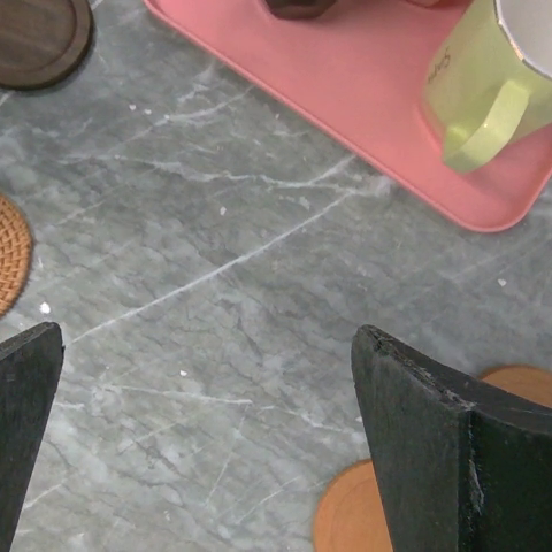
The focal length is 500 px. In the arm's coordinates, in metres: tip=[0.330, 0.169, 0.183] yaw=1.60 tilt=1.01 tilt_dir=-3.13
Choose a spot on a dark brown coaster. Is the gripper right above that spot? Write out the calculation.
Dark brown coaster: at (24, 37)
Spot straight below the gripper: (213, 339)
Error right in the image ≈ -0.127 m
Error up in the image ≈ 0.201 m
Image right, in the arm's axes = (cos(yaw), sin(yaw)) = (cos(1.60), sin(1.60)) = (-0.029, 1.000)
Image up, in the arm's axes = (-sin(yaw), cos(yaw)) = (-1.000, -0.029)
Move = error right · image right + error up · image up = -0.127 · (-0.029, 1.000) + 0.201 · (-1.000, -0.029) = (-0.197, -0.133) m
Goal = tip + move = (0.330, 0.169) + (-0.197, -0.133) = (0.133, 0.036) m
Length of the move = √((-0.197)² + (-0.133)²) = 0.238 m
Lined up (within 0.02 m)? 0.238 ≥ 0.02, so no
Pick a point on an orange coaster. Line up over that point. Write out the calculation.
Orange coaster: at (529, 382)
Spot straight below the gripper: (213, 339)
Error right in the image ≈ 0.203 m
Error up in the image ≈ -0.028 m
Image right, in the arm's axes = (cos(yaw), sin(yaw)) = (cos(1.60), sin(1.60)) = (-0.029, 1.000)
Image up, in the arm's axes = (-sin(yaw), cos(yaw)) = (-1.000, -0.029)
Move = error right · image right + error up · image up = 0.203 · (-0.029, 1.000) + (-0.028) · (-1.000, -0.029) = (0.022, 0.204) m
Goal = tip + move = (0.330, 0.169) + (0.022, 0.204) = (0.352, 0.373) m
Length of the move = √(0.022² + 0.204²) = 0.205 m
Lined up to begin with (within 0.02 m)? 0.205 ≥ 0.02, so no
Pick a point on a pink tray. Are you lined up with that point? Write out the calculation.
Pink tray: at (339, 63)
Spot straight below the gripper: (213, 339)
Error right in the image ≈ 0.086 m
Error up in the image ≈ 0.187 m
Image right, in the arm's axes = (cos(yaw), sin(yaw)) = (cos(1.60), sin(1.60)) = (-0.029, 1.000)
Image up, in the arm's axes = (-sin(yaw), cos(yaw)) = (-1.000, -0.029)
Move = error right · image right + error up · image up = 0.086 · (-0.029, 1.000) + 0.187 · (-1.000, -0.029) = (-0.189, 0.081) m
Goal = tip + move = (0.330, 0.169) + (-0.189, 0.081) = (0.141, 0.250) m
Length of the move = √((-0.189)² + 0.081²) = 0.206 m
Lined up (within 0.02 m)? 0.206 ≥ 0.02, so no
